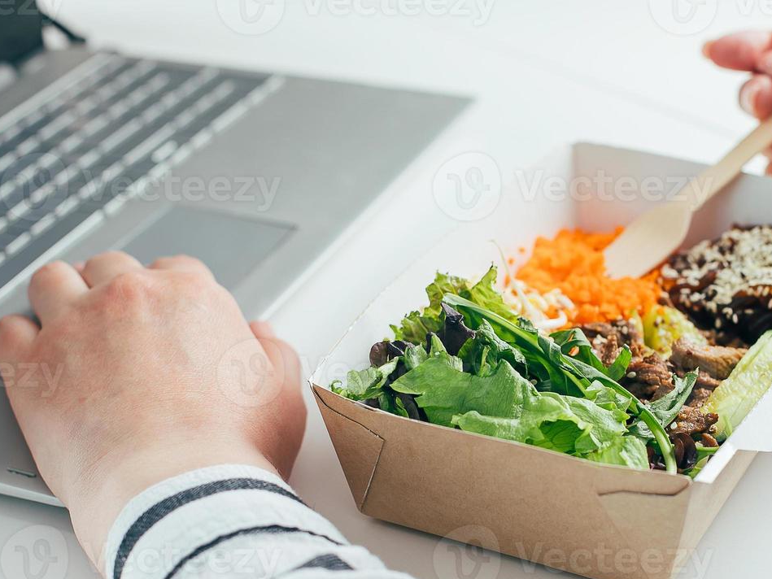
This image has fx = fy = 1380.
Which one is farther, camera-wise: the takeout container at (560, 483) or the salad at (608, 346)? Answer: The salad, by depth.
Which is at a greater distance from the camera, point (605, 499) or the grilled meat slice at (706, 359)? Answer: Probably the grilled meat slice at (706, 359).
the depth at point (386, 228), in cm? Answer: 64.6 centimetres, roughly.
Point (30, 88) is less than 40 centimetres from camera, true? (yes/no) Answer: No
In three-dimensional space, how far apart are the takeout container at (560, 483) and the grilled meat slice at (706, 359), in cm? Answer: I get 11.4 centimetres.
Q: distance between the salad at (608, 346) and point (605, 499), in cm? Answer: 11.1 centimetres or so.
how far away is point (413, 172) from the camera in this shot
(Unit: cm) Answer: Its depth is about 67.4 centimetres.
